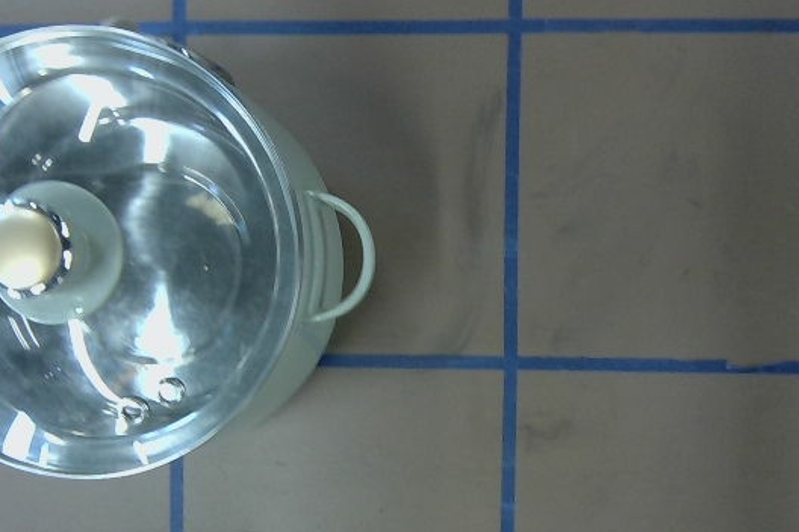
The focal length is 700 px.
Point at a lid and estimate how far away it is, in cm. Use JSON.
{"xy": [118, 236], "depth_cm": 35.0}
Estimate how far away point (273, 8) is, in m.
0.50
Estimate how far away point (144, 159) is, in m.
0.40
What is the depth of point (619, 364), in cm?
50.0
